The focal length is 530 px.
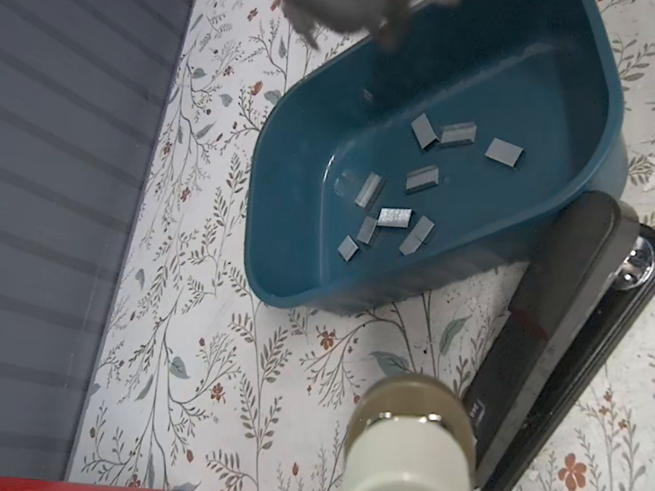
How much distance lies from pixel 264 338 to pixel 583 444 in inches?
9.76

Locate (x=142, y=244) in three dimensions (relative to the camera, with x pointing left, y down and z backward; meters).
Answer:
(0.192, -0.002, -0.608)

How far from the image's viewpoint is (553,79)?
320 millimetres

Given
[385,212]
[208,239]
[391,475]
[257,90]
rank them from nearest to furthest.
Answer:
[391,475] < [385,212] < [208,239] < [257,90]

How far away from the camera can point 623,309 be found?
9.58 inches

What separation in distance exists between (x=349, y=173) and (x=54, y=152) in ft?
1.244

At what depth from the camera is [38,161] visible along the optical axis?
0.616m

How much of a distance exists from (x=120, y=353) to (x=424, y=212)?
35.4 centimetres

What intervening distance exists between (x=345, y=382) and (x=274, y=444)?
68 mm

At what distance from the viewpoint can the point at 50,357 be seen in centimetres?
59.4

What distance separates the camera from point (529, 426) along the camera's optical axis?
0.830ft

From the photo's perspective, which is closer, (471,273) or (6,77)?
(471,273)

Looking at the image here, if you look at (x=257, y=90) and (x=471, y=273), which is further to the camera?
(x=257, y=90)

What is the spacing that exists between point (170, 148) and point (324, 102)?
30.0 centimetres

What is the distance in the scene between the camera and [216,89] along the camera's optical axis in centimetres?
62.3

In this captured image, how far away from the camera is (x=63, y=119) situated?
643mm

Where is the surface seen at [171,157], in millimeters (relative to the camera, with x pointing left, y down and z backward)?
(171, -93, -633)

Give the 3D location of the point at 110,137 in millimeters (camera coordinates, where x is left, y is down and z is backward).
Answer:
(255, -123, -683)

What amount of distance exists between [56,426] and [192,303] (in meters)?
0.210

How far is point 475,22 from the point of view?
0.333 meters

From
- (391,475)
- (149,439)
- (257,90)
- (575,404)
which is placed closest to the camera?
(391,475)

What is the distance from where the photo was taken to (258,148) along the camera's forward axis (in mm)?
399
